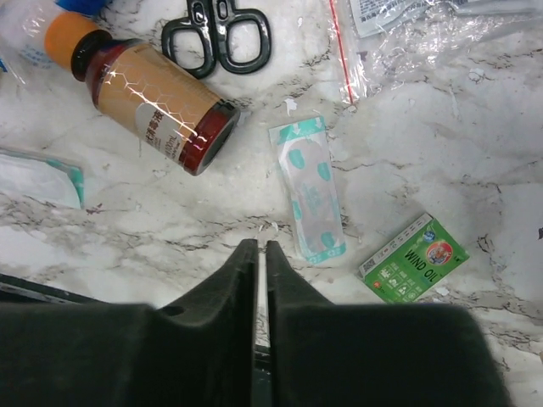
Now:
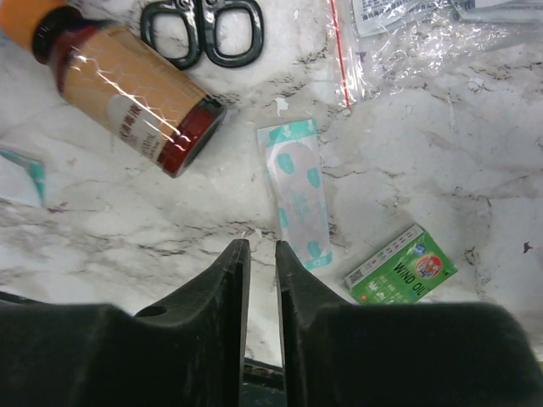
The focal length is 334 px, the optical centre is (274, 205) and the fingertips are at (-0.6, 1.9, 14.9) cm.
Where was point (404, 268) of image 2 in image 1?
[414, 255]
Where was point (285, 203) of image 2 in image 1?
[298, 196]
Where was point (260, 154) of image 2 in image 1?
[273, 152]
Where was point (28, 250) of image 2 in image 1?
[71, 248]
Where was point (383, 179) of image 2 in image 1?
[390, 170]
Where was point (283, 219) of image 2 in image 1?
[296, 212]
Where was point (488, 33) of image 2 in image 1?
[485, 25]
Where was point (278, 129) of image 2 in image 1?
[288, 127]
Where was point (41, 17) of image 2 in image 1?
[79, 41]
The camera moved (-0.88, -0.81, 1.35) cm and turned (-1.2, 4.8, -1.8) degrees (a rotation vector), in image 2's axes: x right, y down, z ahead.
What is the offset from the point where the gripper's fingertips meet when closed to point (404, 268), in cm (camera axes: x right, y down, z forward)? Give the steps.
Match in image 1: (414, 255)
Lens distortion: small
Corrected for the turn = (414, 255) rotated by (1.2, -4.8, 1.8) degrees = (380, 250)
Disparity in x = 380 - 404 = -24 px
Pixels from centre = 380 - 274 = 106 px
Depth = (focal length × move right - pixels from centre × move ahead) / disparity = (334 × (-0.88) - 106 × 1.35) / (-24) = (-293.92 - 143.1) / (-24) = -437.02 / (-24) = 18.2 cm
Right of the camera = (x - centre x) × depth / focal length = (404 - 274) × 18.2 / 334 = 7.1 cm
Down from the camera = (y - centre y) × depth / focal length = (268 - 205) × 18.2 / 334 = 3.4 cm
From the fingertips = (right, down, depth) - fingertips = (7.1, 3.4, 18.2) - (-0.6, 1.9, 14.9) = (7.7, 1.5, 3.3) cm
Between the fingers? no
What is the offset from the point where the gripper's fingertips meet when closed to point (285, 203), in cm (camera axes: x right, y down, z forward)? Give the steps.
Match in image 1: (298, 196)
Lens distortion: small
Corrected for the turn = (298, 196) rotated by (1.2, -4.8, 1.8) degrees = (270, 189)
Disparity in x = 270 - 285 = -15 px
Pixels from centre = 270 - 274 = -4 px
Depth = (focal length × move right - pixels from centre × move ahead) / disparity = (334 × (-0.88) - (-4) × 1.35) / (-15) = (-293.92 - (-5.4)) / (-15) = -288.52 / (-15) = 19.2 cm
Right of the camera = (x - centre x) × depth / focal length = (285 - 274) × 19.2 / 334 = 0.6 cm
Down from the camera = (y - centre y) × depth / focal length = (203 - 205) × 19.2 / 334 = -0.1 cm
From the fingertips = (right, down, depth) - fingertips = (0.6, -0.1, 19.2) - (-0.6, 1.9, 14.9) = (1.2, -2.0, 4.3) cm
Between the fingers? no
